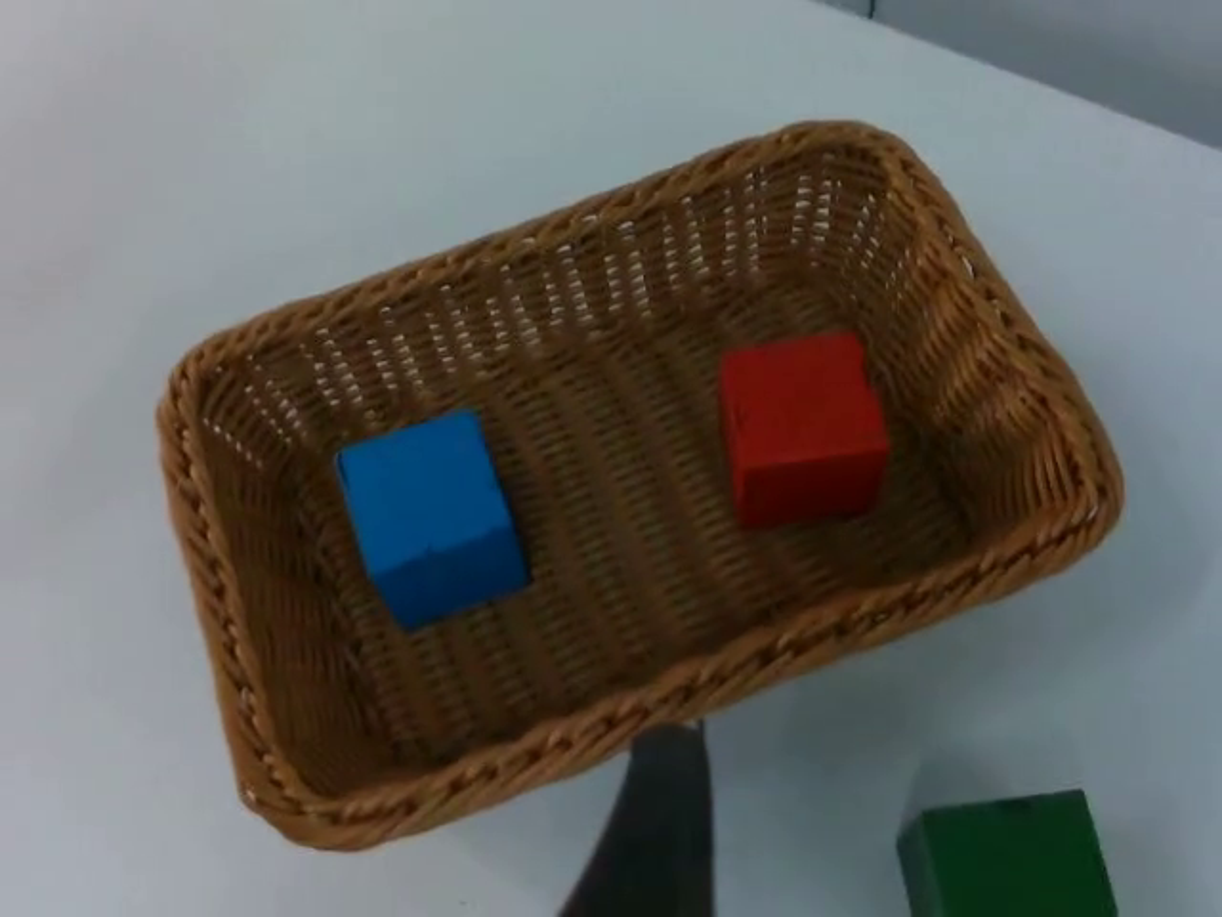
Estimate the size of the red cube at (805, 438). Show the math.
True size ≈ 6.3 cm
Edge pixels: (792, 341), (817, 517)
Apparent size = √((817 - 792)² + (517 - 341)²) = 178 px
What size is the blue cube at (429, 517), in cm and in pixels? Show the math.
True size ≈ 6.7 cm
Edge pixels: (401, 431), (460, 608)
Apparent size = √((460 - 401)² + (608 - 431)²) = 187 px
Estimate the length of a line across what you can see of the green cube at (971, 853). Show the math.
True size ≈ 6.0 cm
Edge pixels: (900, 853), (1100, 853)
Apparent size = 1100 - 900 = 200 px
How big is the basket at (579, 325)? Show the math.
True size ≈ 28.8 cm
Edge pixels: (202, 625), (1026, 315)
Apparent size = √((1026 - 202)² + (625 - 315)²) = 880 px
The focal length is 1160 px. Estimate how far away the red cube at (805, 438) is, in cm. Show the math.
Distance = focal length · true size / apparent size = 1160 · 6.3 / 178 = 41.1 cm
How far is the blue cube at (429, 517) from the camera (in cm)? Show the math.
Distance = focal length · true size / apparent size = 1160 · 6.7 / 187 = 41.6 cm
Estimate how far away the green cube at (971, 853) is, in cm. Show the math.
Distance = focal length · true size / apparent size = 1160 · 6.0 / 200 = 34.8 cm
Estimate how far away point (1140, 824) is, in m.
0.384
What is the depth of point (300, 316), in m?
0.416
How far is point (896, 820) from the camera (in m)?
0.390
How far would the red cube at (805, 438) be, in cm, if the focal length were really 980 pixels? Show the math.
Distance = focal length · true size / apparent size = 980 · 6.3 / 178 = 34.7 cm
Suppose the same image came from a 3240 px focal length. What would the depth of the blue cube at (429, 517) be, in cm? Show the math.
Distance = focal length · true size / apparent size = 3240 · 6.7 / 187 = 116.1 cm
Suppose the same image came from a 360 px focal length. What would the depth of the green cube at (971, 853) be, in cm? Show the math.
Distance = focal length · true size / apparent size = 360 · 6.0 / 200 = 10.8 cm
